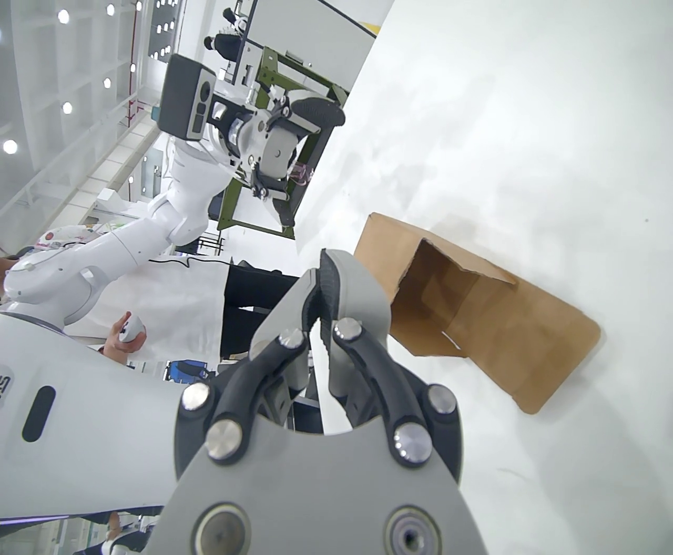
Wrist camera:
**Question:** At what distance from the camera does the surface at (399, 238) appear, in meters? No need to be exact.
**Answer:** about 0.21m

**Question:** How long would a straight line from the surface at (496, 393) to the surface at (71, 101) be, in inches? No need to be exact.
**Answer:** about 280in

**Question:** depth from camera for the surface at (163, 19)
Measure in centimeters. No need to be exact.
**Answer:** about 469cm

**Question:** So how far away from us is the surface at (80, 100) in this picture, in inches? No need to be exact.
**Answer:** about 171in

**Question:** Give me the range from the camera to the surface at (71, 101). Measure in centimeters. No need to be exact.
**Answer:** about 418cm

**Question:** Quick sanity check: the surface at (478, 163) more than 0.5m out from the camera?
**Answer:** no

